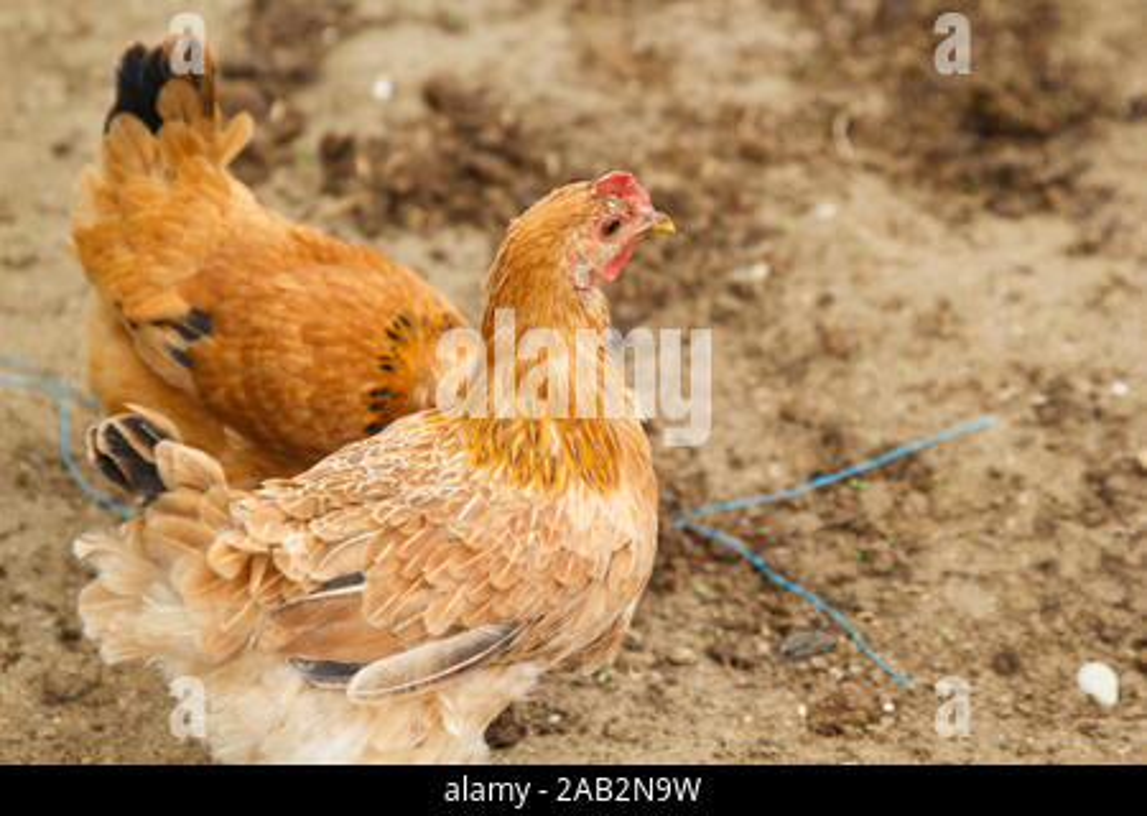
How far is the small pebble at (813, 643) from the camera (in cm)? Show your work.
Endpoints: (779, 648), (839, 640)
Physical size ≈ 15.3 cm
Size in the image = √((839 − 779)² + (648 − 640)²) = 61 px
Focal length ≈ 1120 px
Depth = focal length × physical size ÷ size in the image = 1120 × 15.3 ÷ 61 = 280.9 cm
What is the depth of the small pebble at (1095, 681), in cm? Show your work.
Endpoints: (1099, 661), (1099, 704)
Physical size ≈ 10.2 cm
Size in the image = 704 − 661 = 43 px
Depth = focal length × physical size ÷ size in the image = 1120 × 10.2 ÷ 43 = 265.7 cm
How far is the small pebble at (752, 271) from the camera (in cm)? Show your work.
Endpoints: (731, 278), (770, 267)
Physical size ≈ 14.3 cm
Size in the image = √((770 − 731)² + (278 − 267)²) = 41 px
Depth = focal length × physical size ÷ size in the image = 1120 × 14.3 ÷ 41 = 390.6 cm
